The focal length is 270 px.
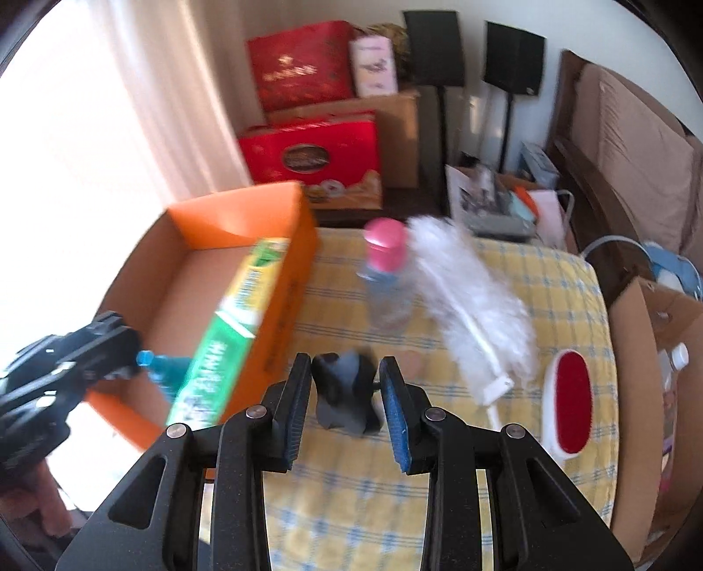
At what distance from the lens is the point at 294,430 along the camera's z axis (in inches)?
3.07

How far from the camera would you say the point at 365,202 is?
645mm

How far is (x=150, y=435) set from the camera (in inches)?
7.32

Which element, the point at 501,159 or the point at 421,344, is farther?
the point at 501,159

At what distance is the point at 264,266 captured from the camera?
0.907 ft

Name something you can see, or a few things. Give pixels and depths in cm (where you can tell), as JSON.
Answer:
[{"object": "box", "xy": [246, 215], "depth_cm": 32.7}, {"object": "open carton", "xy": [650, 334]}, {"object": "white feather duster", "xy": [465, 290], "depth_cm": 21.5}, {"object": "blue-capped bottle", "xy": [158, 363], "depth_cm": 21.6}, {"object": "red lint brush", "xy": [568, 404]}, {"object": "yellow checked tablecloth", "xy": [585, 483]}]

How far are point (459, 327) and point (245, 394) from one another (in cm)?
18.7

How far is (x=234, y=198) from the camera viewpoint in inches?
12.12

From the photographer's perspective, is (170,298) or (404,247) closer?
(404,247)

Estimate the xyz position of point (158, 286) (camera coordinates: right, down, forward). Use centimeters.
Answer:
(-28.0, -0.8, 33.9)

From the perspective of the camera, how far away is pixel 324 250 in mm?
345

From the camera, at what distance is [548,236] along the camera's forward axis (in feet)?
1.799

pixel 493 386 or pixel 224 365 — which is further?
pixel 224 365

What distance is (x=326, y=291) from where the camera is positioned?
1.006 feet

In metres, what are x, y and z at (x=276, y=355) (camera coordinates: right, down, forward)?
(-0.059, 0.056, 0.228)

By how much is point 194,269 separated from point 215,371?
22.2cm

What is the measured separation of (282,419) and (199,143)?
1.679 feet

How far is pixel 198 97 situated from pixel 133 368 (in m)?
0.464
